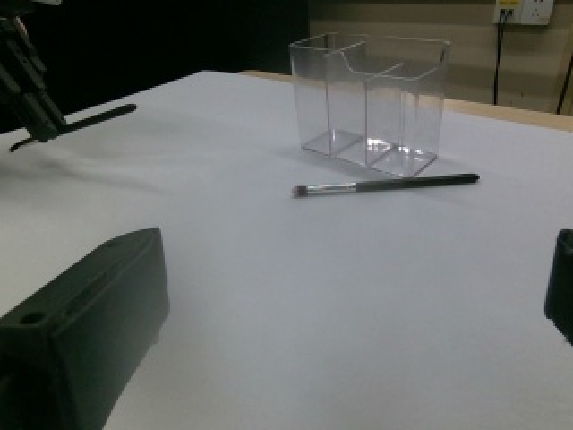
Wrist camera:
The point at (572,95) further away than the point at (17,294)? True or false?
true

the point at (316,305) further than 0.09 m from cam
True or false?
true

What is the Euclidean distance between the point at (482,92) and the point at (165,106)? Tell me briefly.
It's about 1.253 m.

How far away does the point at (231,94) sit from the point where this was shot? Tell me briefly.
It's about 0.586 m away.

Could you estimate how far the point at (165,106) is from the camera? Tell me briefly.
I'd estimate 0.570 m.

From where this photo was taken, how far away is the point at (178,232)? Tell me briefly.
Roughly 0.303 m from the viewpoint.

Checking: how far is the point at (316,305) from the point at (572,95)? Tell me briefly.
Just about 1.436 m.

